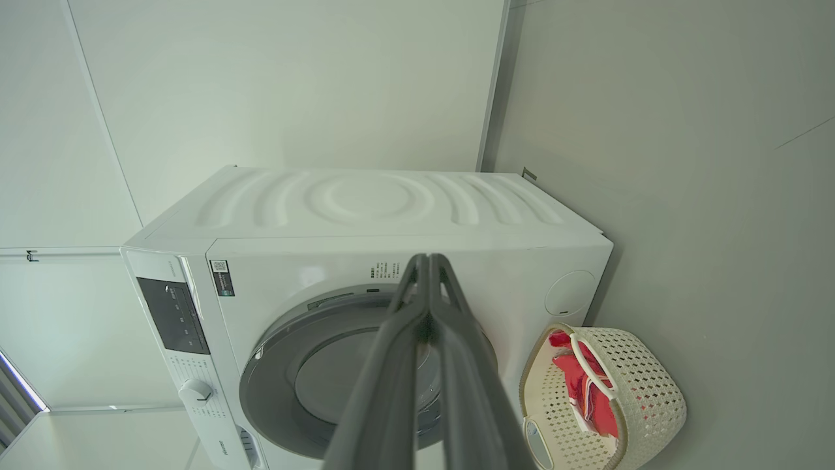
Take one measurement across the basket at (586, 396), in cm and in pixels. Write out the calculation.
True span ≈ 27.6 cm
Edges: (520, 396), (682, 396)
Span in pixels = 682 − 520 = 162 px
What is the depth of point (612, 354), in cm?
46.4
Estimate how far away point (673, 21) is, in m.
0.467
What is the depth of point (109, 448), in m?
1.160
